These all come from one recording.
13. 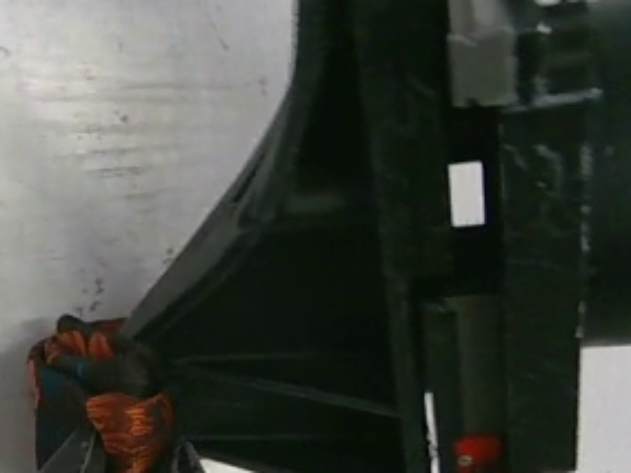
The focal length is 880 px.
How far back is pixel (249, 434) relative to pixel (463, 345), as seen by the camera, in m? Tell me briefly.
0.039 m behind.
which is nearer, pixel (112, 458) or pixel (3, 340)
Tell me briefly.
Pixel (112, 458).
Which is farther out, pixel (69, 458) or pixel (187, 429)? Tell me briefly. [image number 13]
Looks like pixel (187, 429).
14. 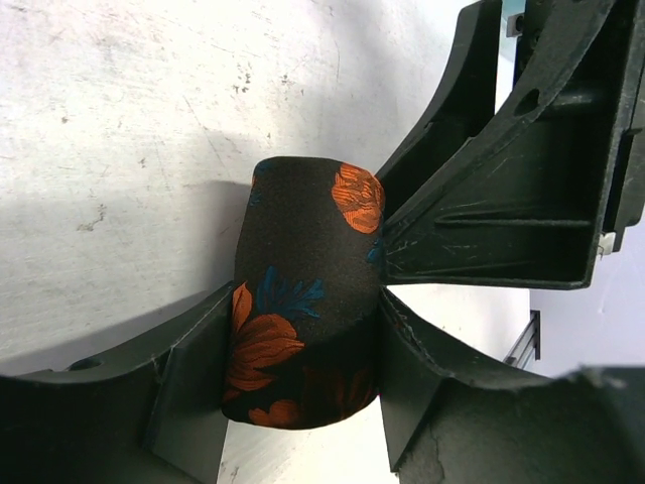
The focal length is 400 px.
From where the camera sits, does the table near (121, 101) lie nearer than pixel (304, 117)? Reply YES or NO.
YES
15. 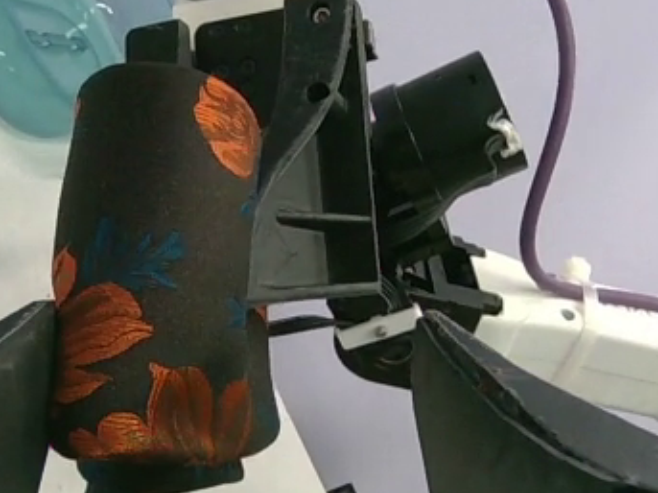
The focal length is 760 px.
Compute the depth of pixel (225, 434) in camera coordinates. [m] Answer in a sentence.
It's 0.144 m away.
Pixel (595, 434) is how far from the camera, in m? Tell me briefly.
Looks like 0.087 m.
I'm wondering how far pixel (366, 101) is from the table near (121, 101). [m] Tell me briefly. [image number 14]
About 0.149 m.
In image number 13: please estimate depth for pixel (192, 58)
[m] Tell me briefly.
Depth: 0.233 m.
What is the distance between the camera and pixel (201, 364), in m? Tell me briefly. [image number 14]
Looks like 0.097 m.
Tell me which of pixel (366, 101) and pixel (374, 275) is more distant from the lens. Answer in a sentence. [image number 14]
Pixel (366, 101) is further away.
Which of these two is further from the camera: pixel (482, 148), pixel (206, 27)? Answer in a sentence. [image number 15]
The more distant is pixel (482, 148).
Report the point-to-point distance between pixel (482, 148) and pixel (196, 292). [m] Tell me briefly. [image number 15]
0.203 m
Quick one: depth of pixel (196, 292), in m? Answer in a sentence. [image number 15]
It's 0.145 m away.
